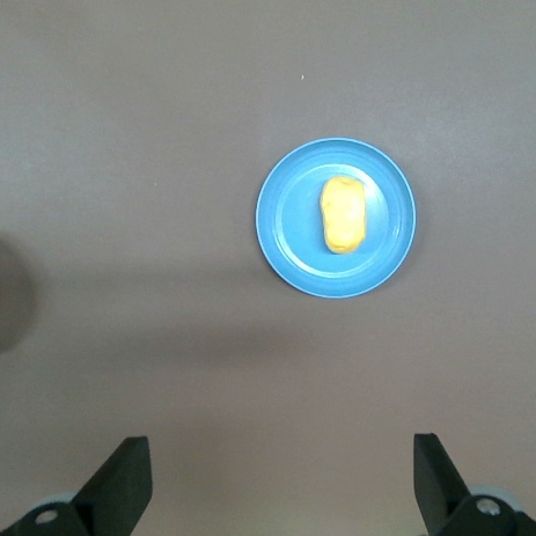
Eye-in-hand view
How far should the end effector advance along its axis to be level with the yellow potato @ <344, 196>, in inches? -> About 15.1 inches.
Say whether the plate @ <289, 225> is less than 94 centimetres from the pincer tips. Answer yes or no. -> Yes.
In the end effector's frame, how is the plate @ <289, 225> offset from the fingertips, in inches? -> Left: 0.5 inches, up: 3.2 inches, forward: 16.6 inches.
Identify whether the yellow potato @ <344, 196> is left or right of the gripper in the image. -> Right.
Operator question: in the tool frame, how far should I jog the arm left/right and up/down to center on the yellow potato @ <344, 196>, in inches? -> Right: 2.1 inches, up: 4.5 inches.
